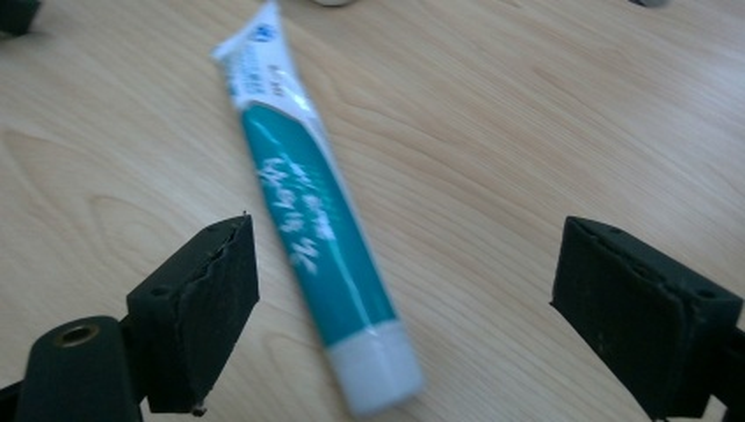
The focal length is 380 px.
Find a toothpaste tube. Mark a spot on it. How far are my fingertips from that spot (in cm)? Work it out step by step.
Where the fingertips would meet: at (402, 233), depth ~ 11.2 cm
Toothpaste tube: at (361, 327), depth ~ 13.2 cm
Ahead = object depth - fingertip depth = 13.2 - 11.2 = 2.0 cm
Right of the fingertips ~ -1.3 cm
Down from the fingertips ~ 3.4 cm
Straight-line distance = sqrt(ahead**2 + right**2 + down**2) = sqrt(2.0**2 + (-1.3)**2 + 3.4**2) = 4.2 cm
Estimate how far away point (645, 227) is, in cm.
19.7
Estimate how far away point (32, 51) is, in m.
0.197
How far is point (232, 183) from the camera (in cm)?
17.6
